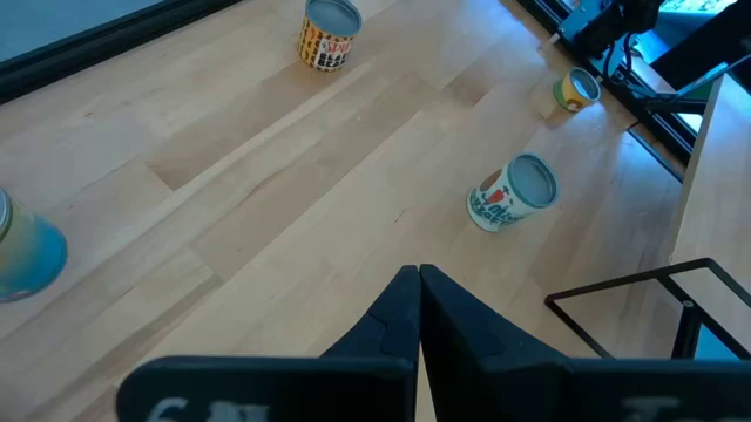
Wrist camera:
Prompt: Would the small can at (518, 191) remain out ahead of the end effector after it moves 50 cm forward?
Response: no

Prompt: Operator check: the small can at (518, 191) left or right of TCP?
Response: right

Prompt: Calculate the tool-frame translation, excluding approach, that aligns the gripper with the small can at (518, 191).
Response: 13.5 cm to the right, 5.8 cm down

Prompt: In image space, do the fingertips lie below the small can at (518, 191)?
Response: yes

